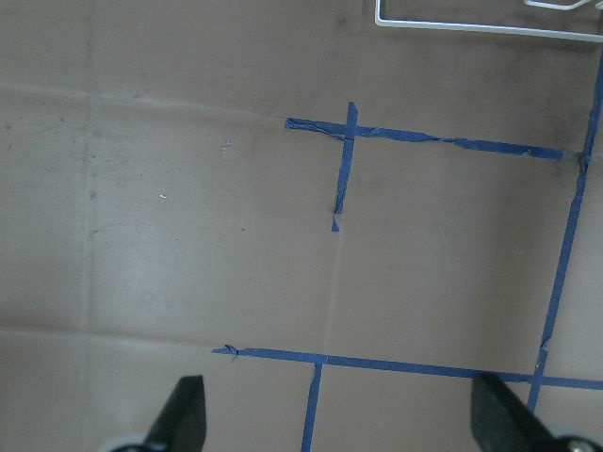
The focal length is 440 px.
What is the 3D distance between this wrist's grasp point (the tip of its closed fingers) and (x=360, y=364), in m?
0.328

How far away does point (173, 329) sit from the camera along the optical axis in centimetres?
46.0

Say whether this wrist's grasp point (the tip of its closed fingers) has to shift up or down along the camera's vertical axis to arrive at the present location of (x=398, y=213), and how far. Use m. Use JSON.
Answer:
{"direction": "up", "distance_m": 0.071}

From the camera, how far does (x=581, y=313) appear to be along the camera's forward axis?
466 mm

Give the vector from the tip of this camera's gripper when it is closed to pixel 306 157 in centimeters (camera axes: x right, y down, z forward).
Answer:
(-0.9, -12.5, 27.3)

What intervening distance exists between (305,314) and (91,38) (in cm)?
34.0

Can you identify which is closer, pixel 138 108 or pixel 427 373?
pixel 138 108

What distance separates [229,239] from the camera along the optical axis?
445 mm

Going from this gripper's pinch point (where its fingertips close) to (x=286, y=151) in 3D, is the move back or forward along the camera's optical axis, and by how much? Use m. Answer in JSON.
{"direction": "forward", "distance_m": 0.271}

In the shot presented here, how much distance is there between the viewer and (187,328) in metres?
0.460

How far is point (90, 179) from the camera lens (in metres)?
0.431

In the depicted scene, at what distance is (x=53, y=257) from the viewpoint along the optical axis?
444mm

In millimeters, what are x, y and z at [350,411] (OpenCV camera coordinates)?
(52, 203, 480)

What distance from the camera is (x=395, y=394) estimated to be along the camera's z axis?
47.8 centimetres

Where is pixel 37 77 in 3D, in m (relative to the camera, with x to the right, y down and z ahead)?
(-0.253, -0.141, 0.414)

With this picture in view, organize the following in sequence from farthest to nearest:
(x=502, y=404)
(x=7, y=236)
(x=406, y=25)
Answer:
(x=7, y=236) > (x=406, y=25) > (x=502, y=404)

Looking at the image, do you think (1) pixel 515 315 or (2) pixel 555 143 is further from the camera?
(1) pixel 515 315

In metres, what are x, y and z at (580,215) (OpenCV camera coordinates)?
(0.285, -0.011, 0.448)

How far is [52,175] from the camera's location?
0.430 metres

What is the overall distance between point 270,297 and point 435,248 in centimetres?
17.8

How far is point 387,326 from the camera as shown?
0.465m

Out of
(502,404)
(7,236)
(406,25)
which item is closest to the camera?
(502,404)

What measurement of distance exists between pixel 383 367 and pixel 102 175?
35.1 cm

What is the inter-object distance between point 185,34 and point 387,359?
15.18 inches

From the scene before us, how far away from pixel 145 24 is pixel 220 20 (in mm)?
69

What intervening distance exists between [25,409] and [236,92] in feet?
1.334

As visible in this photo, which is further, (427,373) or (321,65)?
(427,373)
